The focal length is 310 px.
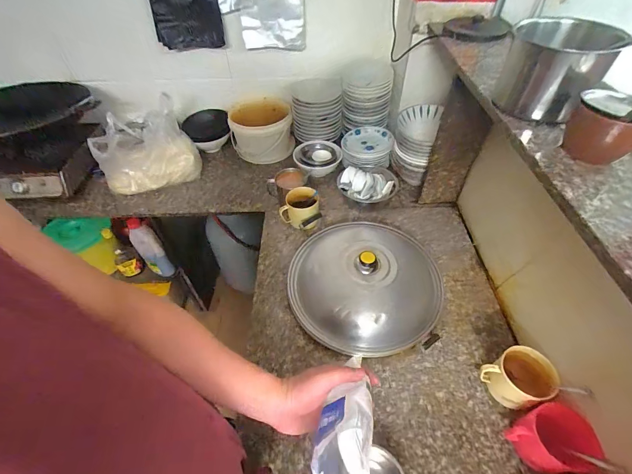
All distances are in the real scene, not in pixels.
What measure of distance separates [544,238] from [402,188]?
17.87 inches

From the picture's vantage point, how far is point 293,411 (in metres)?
0.422

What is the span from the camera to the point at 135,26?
1091 mm

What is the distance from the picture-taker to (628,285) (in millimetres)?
317

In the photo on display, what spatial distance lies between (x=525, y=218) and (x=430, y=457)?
590 mm

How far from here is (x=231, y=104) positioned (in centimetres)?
128.4

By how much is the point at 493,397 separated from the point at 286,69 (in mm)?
1200

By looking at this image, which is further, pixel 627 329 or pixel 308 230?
pixel 308 230

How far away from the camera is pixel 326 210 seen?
96.6 centimetres

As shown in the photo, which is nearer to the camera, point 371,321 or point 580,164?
point 580,164

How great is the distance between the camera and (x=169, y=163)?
3.460 ft

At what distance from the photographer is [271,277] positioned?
848 mm

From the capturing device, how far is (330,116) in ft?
3.786

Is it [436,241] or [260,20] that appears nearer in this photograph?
[436,241]

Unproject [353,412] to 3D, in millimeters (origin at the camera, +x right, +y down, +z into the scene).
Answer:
(46, 214, 381)

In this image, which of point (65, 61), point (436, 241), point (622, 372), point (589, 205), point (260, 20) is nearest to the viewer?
point (589, 205)

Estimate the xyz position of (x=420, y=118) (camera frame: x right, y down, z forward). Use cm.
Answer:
(35.3, -40.3, 105.9)

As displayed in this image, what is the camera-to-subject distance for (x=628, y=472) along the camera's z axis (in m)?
0.474

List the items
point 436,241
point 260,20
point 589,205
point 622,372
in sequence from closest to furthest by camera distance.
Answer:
point 589,205 → point 622,372 → point 436,241 → point 260,20

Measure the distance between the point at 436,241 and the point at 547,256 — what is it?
0.888 feet

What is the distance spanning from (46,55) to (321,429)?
157.1 cm

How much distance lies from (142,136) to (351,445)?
1114 millimetres

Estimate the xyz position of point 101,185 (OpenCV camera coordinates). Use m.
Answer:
(-0.732, -0.176, 1.069)
